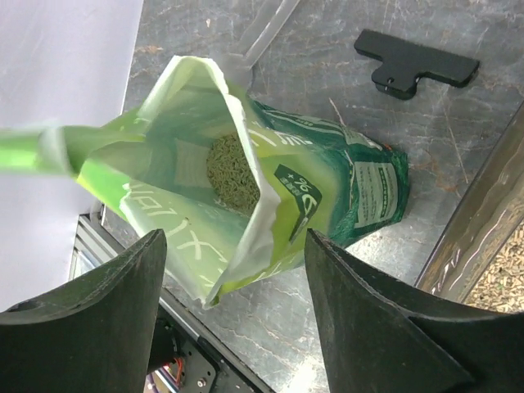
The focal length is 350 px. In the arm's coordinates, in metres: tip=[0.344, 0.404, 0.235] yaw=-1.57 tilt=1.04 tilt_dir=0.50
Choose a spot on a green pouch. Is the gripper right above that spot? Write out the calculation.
Green pouch: at (341, 192)
Where the gripper would land: (391, 210)
Offset right in the image ≈ 0.018 m, ignoring height (the point only appears left of the landing spot because of the viewpoint)
Offset up in the image ≈ 0.019 m
Image right, in the arm's axes = (cos(yaw), sin(yaw)) = (cos(-1.57), sin(-1.57)) = (0.001, -1.000)
Image up, in the arm's axes = (-sin(yaw), cos(yaw)) = (1.000, 0.001)
Move = offset right × image right + offset up × image up = 0.018 × (0.001, -1.000) + 0.019 × (1.000, 0.001) = (0.019, -0.018) m
Goal = tip + move = (0.344, 0.404) + (0.019, -0.018) = (0.363, 0.386) m
Distance to move = √(0.019² + (-0.018)²) = 0.026 m
Lined up (within 0.02 m)? 0.026 ≥ 0.02, so no
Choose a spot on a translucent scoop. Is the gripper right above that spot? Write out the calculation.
Translucent scoop: at (237, 61)
Where the gripper would land: (391, 210)
Offset right in the image ≈ -0.173 m
Offset up in the image ≈ 0.172 m
Image right, in the arm's axes = (cos(yaw), sin(yaw)) = (cos(-1.57), sin(-1.57)) = (0.001, -1.000)
Image up, in the arm's axes = (-sin(yaw), cos(yaw)) = (1.000, 0.001)
Move = offset right × image right + offset up × image up = -0.173 × (0.001, -1.000) + 0.172 × (1.000, 0.001) = (0.172, 0.173) m
Goal = tip + move = (0.344, 0.404) + (0.172, 0.173) = (0.516, 0.577) m
Distance to move = √(0.172² + 0.173²) = 0.244 m
Lined up (within 0.02 m)? 0.244 ≥ 0.02, so no
